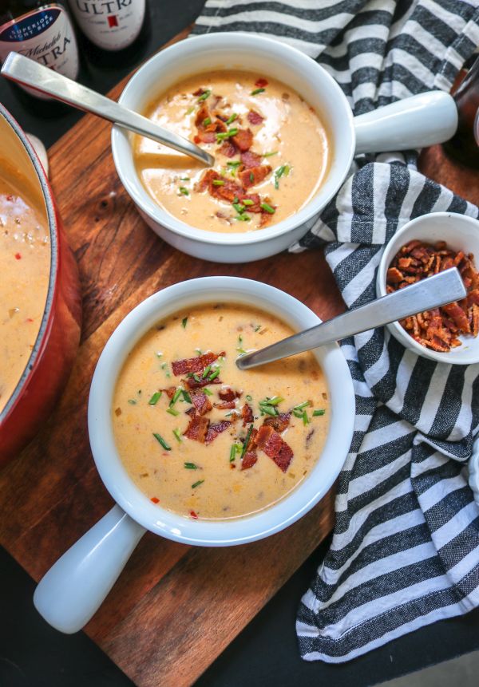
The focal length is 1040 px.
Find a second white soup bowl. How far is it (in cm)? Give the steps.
Pixel: (132, 504)
Edge pixels: (51, 624), (302, 305)
Apparent size = √((302 - 51)² + (624 - 305)²) = 406 px
Actual size ≈ 20.9 cm
Depth = focal length · actual size / apparent size = 1040 · 20.9 / 406 = 53.5 cm
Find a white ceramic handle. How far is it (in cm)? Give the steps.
Pixel: (86, 572)
Edge pixels: (48, 621), (129, 518)
Apparent size = √((129 - 48)² + (621 - 518)²) = 131 px
Actual size ≈ 6.6 cm
Depth = focal length · actual size / apparent size = 1040 · 6.6 / 131 = 52.4 cm
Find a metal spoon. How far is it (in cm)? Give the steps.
Pixel: (366, 317)
Edge pixels: (238, 366), (461, 282)
Apparent size = √((461 - 238)² + (366 - 282)²) = 238 px
Actual size ≈ 11.5 cm
Depth = focal length · actual size / apparent size = 1040 · 11.5 / 238 = 50.3 cm
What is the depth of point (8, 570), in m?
0.665
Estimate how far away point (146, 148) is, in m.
0.599
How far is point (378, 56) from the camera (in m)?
0.619
